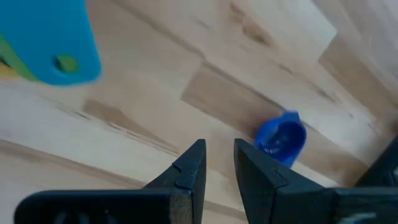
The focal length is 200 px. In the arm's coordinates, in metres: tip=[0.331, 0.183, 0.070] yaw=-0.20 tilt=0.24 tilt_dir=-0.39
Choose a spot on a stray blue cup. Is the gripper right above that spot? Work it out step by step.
Stray blue cup: pixel (281, 138)
Spot straight below the gripper: (195, 99)
Gap right in the picture ~ 0.091 m
Gap up in the picture ~ -0.049 m
Picture right, in the arm's axes = (cos(yaw), sin(yaw)) = (cos(-0.20), sin(-0.20)) = (0.980, -0.199)
Picture up, in the arm's axes = (-sin(yaw), cos(yaw)) = (0.199, 0.980)
Move = gap right * picture right + gap up * picture up = 0.091 * (0.980, -0.199) + (-0.049) * (0.199, 0.980) = (0.079, -0.066) m
New position = tip + move = (0.331, 0.183) + (0.079, -0.066) = (0.410, 0.117) m
Length of the move = sqrt(0.079**2 + (-0.066)**2) = 0.103 m
Lined up (within 0.02 m)? 0.103 >= 0.02, so no
